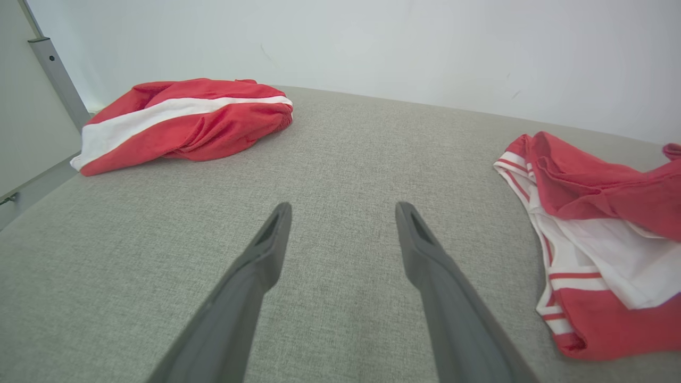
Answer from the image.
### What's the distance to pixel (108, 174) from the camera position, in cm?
Approx. 25.1 cm.

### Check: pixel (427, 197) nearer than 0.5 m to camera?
Yes.

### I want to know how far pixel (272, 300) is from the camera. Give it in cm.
Approx. 16.9 cm.

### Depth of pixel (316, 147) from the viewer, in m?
Approx. 0.286 m.

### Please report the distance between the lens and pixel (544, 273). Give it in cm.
Approx. 18.7 cm.

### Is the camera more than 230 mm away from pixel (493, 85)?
Yes.

